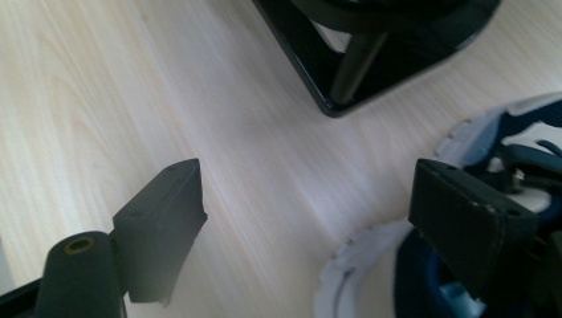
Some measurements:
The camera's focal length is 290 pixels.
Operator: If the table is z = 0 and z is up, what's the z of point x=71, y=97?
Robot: Its height is 0 mm.
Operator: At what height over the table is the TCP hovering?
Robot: I'd estimate 89 mm.
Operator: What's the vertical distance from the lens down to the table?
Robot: It's 200 mm up.
